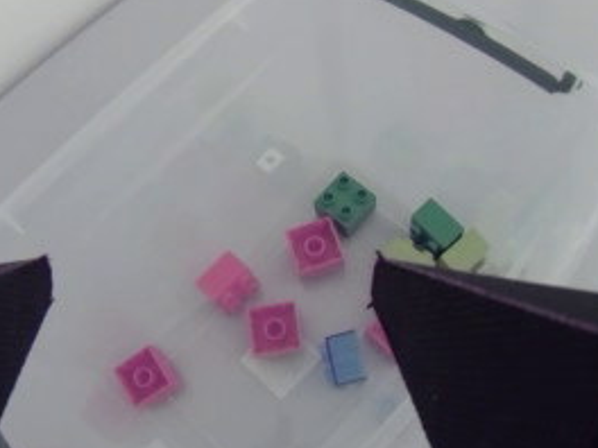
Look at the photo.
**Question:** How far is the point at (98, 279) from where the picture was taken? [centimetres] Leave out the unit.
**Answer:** 25.4

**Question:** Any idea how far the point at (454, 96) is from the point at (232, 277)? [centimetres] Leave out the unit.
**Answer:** 17.5

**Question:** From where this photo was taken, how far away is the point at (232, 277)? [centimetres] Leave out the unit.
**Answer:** 32.8

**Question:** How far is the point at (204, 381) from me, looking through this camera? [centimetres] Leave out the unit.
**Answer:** 33.3

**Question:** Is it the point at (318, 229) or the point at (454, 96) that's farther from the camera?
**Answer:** point at (318, 229)

